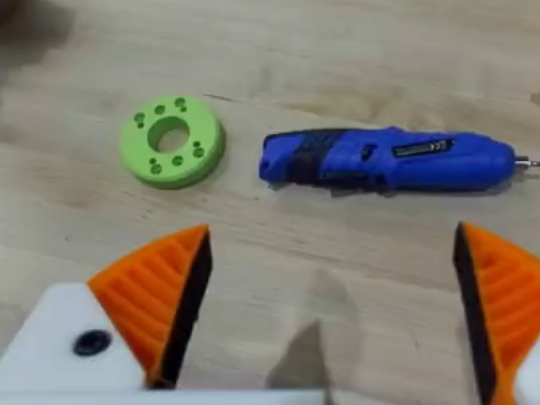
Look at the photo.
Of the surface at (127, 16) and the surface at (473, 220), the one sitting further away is the surface at (127, 16).
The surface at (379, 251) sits 0.395 m from the camera.
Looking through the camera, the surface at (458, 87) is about 0.444 m away.
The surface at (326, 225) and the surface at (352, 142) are 0.072 m apart.
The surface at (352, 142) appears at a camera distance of 0.393 m.
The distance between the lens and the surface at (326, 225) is 0.411 m.
